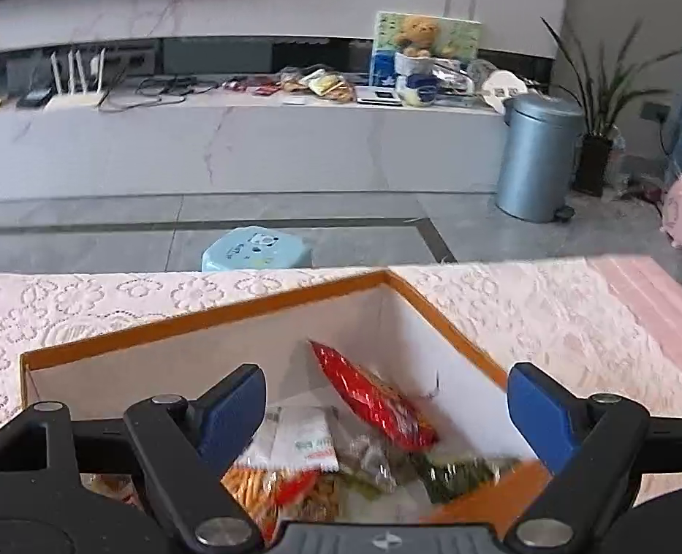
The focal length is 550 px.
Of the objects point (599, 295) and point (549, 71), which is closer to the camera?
point (599, 295)

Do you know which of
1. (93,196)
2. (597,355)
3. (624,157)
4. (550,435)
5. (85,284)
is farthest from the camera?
(624,157)

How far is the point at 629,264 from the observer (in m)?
0.701

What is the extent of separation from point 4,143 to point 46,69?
1.012 feet

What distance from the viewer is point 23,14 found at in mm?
1508

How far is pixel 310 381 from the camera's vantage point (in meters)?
0.460

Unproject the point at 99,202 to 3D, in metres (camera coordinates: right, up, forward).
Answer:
(-0.793, 0.233, 1.654)

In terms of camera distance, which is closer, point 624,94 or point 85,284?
point 85,284

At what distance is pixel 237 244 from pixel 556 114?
1.055m

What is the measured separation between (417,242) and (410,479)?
4.065 ft

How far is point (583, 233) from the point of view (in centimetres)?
168.6

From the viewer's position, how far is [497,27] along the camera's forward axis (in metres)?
1.818

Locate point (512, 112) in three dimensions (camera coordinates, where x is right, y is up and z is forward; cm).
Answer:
(55.1, 52.8, 164.9)

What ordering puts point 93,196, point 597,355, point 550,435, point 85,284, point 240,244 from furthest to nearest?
point 93,196 > point 240,244 > point 85,284 > point 597,355 > point 550,435

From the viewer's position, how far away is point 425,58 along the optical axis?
5.653ft

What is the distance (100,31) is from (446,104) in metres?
1.226

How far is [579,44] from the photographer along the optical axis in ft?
6.211

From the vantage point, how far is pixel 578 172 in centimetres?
197.7

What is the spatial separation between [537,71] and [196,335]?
197.1 centimetres

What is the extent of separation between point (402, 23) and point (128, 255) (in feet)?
3.865

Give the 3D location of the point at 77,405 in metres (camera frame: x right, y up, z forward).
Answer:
(-0.191, -0.094, 0.356)

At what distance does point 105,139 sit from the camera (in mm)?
1584
